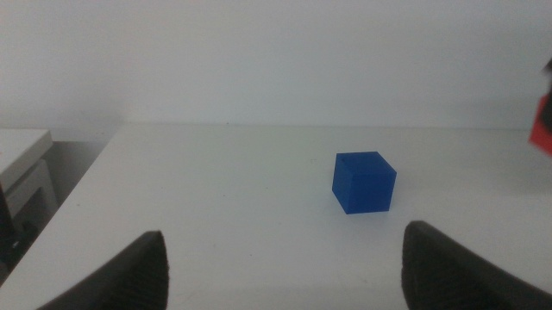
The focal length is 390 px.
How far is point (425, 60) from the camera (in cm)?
62.7
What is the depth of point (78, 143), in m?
0.68
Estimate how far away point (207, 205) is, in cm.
45.4
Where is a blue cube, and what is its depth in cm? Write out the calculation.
Pixel: (364, 182)
Opposite edges: (364, 151), (364, 213)
Size in pixels = 213 − 151 = 62 px
Physical size ≈ 7.1 cm
Distance = focal length × physical size / size in pixels = 390 × 7.1 / 62 = 44.7 cm
